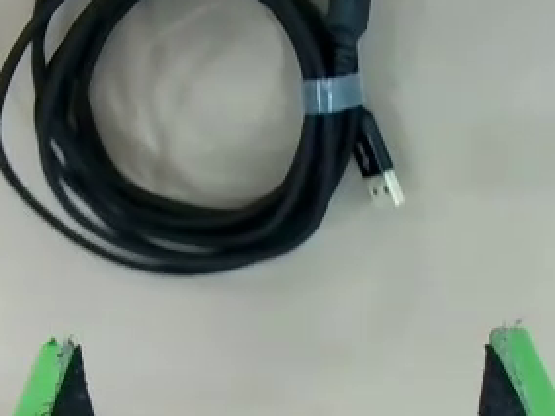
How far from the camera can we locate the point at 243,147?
0.260 m

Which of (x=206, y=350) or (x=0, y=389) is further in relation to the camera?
(x=0, y=389)

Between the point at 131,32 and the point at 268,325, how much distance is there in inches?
4.91

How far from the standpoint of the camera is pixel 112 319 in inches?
11.37

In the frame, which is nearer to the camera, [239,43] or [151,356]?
[239,43]

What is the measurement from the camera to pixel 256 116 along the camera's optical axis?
0.256 meters

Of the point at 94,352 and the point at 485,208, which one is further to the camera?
the point at 94,352

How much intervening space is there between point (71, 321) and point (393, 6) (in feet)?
0.601

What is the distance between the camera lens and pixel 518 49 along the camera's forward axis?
23.6 cm

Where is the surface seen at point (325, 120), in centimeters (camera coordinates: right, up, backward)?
(1.6, 2.9, -23.0)

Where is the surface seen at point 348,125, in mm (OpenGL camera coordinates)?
(24, 27, -236)

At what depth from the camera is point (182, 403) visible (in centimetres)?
29.6

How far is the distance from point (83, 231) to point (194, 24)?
0.094 metres

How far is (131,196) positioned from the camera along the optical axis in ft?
0.867

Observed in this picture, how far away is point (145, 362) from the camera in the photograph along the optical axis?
0.293m

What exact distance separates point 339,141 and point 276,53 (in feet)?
0.135

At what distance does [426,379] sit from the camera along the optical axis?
277 mm

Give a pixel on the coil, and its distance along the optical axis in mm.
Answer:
[192,75], 255 mm
